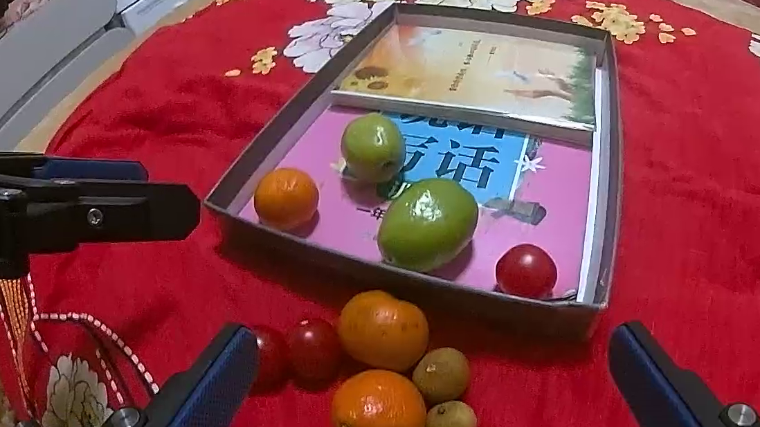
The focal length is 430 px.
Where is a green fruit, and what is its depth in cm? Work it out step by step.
Location: (427, 225)
Opposite edges: (398, 197), (456, 255)
Size in the image = √((456 - 398)² + (255 - 197)²) = 82 px
True size ≈ 4.1 cm
Depth = focal length × true size / size in the image = 430 × 4.1 / 82 = 21.5 cm
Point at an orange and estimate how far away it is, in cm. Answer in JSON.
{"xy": [377, 407], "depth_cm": 15.7}
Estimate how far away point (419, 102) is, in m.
0.310
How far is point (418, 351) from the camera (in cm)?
18.3
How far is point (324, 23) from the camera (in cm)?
43.6
